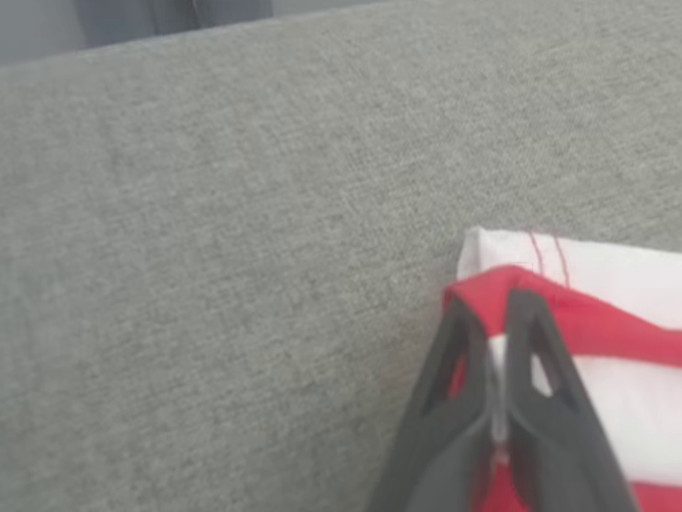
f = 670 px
What's the straight distance from the surface at 360,197 over to the surface at 420,240 in centimeters? Answer in JSON. -> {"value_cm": 1.4}
How far into the scene is the surface at 673,82, counting from the camera in centimeters? Answer in JSON. -> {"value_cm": 15.8}
Answer this for the image: the surface at 203,369 closer to the camera than the surface at 67,135? Answer in JSON. -> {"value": true}
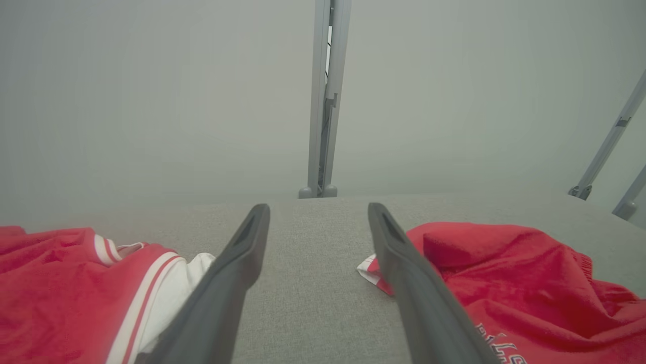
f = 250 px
What's the straight distance from the surface at 166,34 over to the surface at 244,333 in centimeters? Answer in JSON. -> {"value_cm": 58.5}
How far into the scene is the garment at 509,283, counting from the camera in centimeters? Answer in JSON. -> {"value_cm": 24.6}
Answer this for the image: the surface at 590,339 closer to the camera than the surface at 166,34? Answer in JSON. -> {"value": true}
